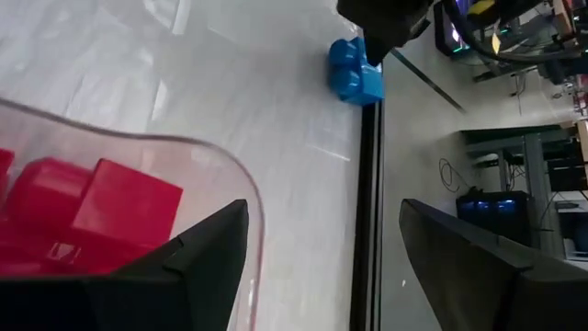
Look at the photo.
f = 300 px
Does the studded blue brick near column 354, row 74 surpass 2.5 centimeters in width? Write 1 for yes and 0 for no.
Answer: 1
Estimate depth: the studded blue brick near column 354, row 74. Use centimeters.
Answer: Roughly 31.1 centimeters
